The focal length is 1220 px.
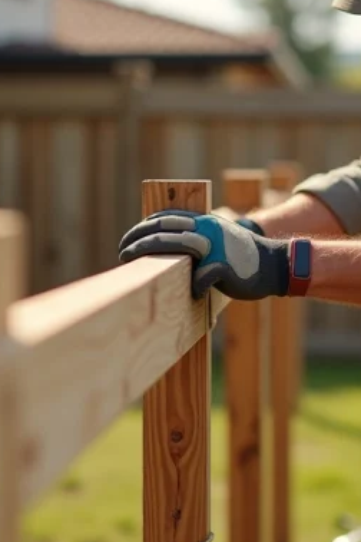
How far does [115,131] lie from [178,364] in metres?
6.54

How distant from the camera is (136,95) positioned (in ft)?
27.4

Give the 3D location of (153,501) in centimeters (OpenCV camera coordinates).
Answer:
(-4, 38, 202)

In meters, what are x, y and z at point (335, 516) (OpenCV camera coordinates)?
(0.64, 1.01, 5.06)

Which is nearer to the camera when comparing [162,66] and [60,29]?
[162,66]

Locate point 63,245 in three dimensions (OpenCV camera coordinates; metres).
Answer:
(-0.82, -0.18, 8.58)

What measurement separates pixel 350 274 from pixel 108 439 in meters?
4.56

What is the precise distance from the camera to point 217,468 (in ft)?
19.2

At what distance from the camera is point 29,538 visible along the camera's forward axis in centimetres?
482

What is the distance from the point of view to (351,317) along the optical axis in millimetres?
8626

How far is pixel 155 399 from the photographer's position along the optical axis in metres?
2.03

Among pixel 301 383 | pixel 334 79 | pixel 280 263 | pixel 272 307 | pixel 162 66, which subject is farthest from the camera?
pixel 334 79

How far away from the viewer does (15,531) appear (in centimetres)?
90

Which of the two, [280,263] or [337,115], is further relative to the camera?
[337,115]

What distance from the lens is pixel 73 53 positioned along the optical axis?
1674 centimetres

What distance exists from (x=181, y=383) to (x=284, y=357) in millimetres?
3151

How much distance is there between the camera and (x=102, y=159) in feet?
28.0

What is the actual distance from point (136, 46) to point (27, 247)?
1076 centimetres

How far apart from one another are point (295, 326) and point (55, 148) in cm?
306

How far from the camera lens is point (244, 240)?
2.01 metres

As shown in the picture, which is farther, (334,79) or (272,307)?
(334,79)

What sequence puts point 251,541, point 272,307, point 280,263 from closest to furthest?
point 280,263
point 251,541
point 272,307

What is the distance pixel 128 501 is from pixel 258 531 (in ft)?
6.49
